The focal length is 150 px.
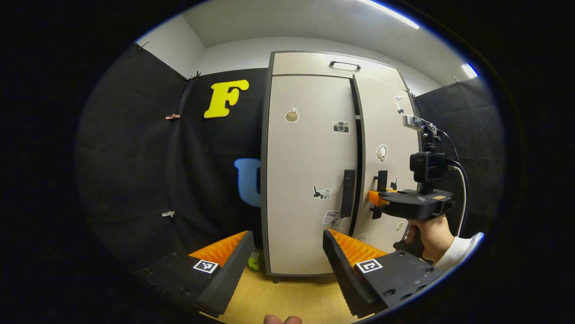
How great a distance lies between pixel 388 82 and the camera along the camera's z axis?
14.31 inches

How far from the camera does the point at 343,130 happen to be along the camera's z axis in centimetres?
38.1

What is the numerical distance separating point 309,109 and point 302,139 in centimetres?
10.4

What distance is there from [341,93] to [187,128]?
0.906 meters

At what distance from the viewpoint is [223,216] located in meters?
0.784

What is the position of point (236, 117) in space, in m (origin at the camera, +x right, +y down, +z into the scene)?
(-0.304, -0.298, 0.786)

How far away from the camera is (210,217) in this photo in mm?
782

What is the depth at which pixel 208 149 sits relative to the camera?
2.565ft

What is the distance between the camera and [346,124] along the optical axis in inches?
14.99

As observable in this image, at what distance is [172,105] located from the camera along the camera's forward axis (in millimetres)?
689

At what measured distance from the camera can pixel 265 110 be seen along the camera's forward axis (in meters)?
0.396

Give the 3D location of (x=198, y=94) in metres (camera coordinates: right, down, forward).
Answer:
(-0.625, -0.544, 0.782)

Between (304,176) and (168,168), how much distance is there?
34.33 inches

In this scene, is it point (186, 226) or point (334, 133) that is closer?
point (334, 133)

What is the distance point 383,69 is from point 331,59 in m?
0.218

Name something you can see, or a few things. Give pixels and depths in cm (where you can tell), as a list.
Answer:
- wooden floor (292,302)
- pale double-door shoe cabinet (310,135): 38.9 cm
- dark handle (344,65): 38.1 cm
- yellow plush toy (255,262): 51.4 cm

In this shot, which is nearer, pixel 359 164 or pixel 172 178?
pixel 359 164

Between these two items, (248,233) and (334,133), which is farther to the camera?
(334,133)
